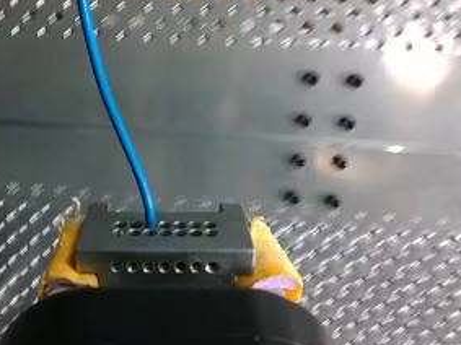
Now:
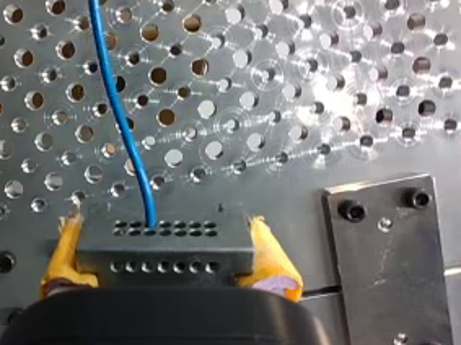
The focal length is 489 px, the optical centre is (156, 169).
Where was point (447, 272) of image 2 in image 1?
out of view
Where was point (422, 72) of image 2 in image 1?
out of view
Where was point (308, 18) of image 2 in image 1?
out of view
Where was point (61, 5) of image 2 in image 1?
out of view
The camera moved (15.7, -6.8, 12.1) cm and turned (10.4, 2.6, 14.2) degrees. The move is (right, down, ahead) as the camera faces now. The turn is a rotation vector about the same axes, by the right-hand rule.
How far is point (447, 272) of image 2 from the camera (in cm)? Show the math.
Same point in image 1: out of view, so can't triangulate
Estimated depth ≈ 24.3 cm
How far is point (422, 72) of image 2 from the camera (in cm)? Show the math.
Same point in image 1: out of view, so can't triangulate
Estimated depth ≈ 22.9 cm
